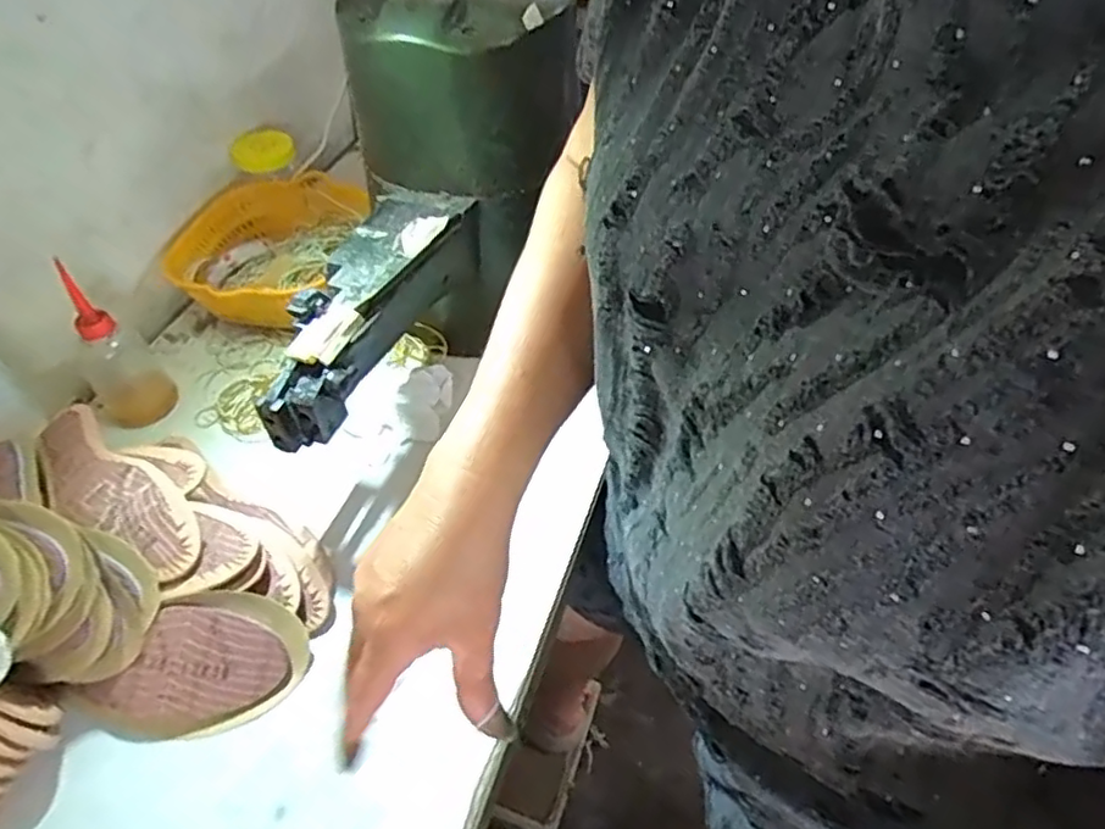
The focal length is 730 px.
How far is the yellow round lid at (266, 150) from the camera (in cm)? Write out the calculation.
Opposite edges: (229, 150), (295, 150)
True size ≈ 7.8 cm
Size in the image = 295 - 229 = 66 px
Depth = focal length · true size / size in the image = 730 · 7.8 / 66 = 86.3 cm
